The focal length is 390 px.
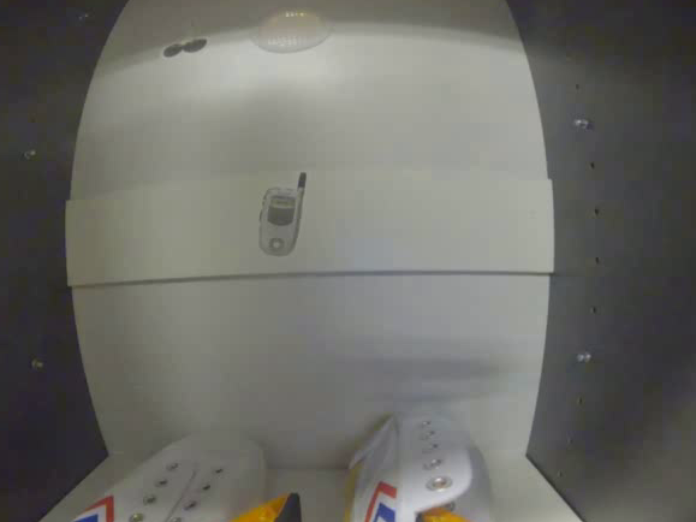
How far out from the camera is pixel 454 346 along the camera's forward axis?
0.794 feet

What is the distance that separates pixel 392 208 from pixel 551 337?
5.60 inches

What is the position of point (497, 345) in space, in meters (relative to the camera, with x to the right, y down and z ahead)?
(0.099, 0.061, 0.242)

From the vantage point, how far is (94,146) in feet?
0.807

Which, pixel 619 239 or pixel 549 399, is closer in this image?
pixel 619 239

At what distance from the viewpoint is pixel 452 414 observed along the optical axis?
24.2 cm

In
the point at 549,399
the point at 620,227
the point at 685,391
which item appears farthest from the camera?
the point at 549,399

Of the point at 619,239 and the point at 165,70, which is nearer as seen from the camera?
the point at 619,239

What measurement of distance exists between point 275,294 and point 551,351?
0.186 m

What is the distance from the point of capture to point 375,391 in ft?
0.793

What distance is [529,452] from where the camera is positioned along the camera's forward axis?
238 mm

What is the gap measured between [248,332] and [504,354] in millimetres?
170

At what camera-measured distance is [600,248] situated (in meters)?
0.185

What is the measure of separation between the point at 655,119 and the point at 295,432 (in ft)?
0.982

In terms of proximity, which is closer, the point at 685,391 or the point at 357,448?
the point at 685,391

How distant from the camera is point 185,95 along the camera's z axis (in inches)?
9.79

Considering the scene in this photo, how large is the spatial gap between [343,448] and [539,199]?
238 millimetres

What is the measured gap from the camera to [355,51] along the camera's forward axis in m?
0.251

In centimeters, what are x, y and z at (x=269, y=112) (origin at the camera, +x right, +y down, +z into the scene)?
(-5.2, -11.8, 24.8)

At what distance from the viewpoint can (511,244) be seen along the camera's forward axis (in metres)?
0.242

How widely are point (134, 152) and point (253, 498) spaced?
0.271 m

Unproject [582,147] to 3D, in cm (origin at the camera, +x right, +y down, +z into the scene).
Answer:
(13.5, -8.6, 19.8)

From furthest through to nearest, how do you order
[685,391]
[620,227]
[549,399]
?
[549,399]
[620,227]
[685,391]
